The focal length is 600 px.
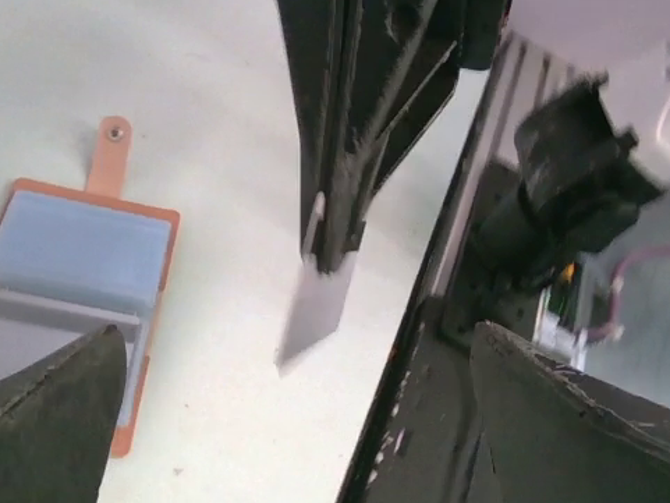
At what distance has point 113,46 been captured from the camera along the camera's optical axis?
1.513 ft

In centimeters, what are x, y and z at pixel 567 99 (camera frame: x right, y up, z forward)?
(14.4, 9.5, 38.2)

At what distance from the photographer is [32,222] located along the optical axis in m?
0.350

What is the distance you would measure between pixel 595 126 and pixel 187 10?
1.138 feet

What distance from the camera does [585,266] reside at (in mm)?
513

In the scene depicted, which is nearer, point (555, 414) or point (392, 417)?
point (555, 414)

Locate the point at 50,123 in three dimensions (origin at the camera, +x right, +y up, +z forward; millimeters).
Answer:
(-196, 88, 402)

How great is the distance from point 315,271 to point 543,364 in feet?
0.288

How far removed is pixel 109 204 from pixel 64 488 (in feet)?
0.976

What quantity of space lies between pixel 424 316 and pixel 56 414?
1.125ft

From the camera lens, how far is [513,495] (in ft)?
0.398

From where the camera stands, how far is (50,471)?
101mm

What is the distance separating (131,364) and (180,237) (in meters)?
0.100

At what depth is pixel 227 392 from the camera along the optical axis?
1.140 ft

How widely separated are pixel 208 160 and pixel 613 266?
1.161ft

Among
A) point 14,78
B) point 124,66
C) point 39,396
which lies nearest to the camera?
point 39,396

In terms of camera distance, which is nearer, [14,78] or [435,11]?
[435,11]

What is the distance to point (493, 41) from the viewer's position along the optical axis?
18.8 centimetres

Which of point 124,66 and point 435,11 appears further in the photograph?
point 124,66

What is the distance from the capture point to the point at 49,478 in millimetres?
101

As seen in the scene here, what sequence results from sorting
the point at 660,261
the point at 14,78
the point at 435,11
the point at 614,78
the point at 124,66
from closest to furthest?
the point at 435,11, the point at 614,78, the point at 14,78, the point at 124,66, the point at 660,261

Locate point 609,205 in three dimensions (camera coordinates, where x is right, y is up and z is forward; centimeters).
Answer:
(16.3, 2.7, 36.6)

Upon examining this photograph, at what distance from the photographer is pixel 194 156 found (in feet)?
1.418
